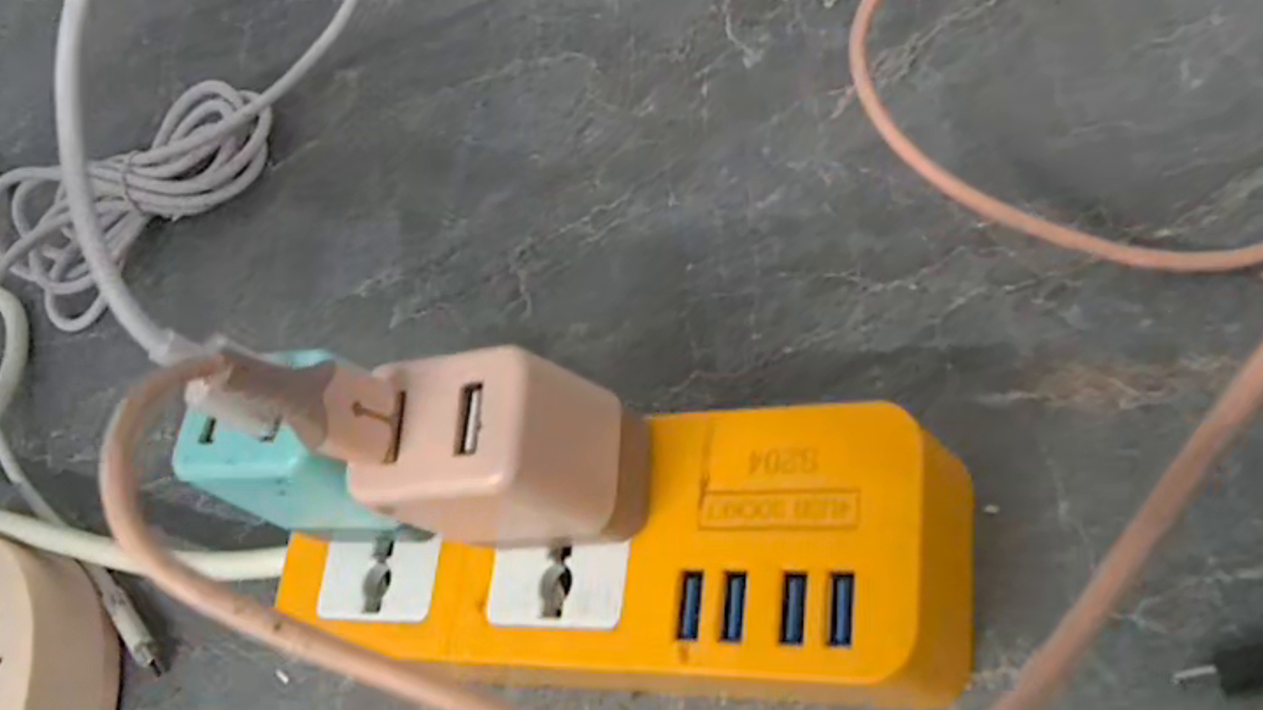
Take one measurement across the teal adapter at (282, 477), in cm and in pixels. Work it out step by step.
Actual span ≈ 4.9 cm
Edges: (180, 430), (399, 532)
Apparent span = sqrt((399 - 180)^2 + (532 - 430)^2) = 242 px
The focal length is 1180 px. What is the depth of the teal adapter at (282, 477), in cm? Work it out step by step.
Depth = focal length * actual span / apparent span = 1180 * 4.9 / 242 = 23.9 cm
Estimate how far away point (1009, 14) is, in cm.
27.8
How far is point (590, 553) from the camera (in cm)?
24.2
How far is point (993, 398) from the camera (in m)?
0.245
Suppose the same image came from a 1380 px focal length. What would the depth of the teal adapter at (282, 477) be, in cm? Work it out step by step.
Depth = focal length * actual span / apparent span = 1380 * 4.9 / 242 = 27.9 cm
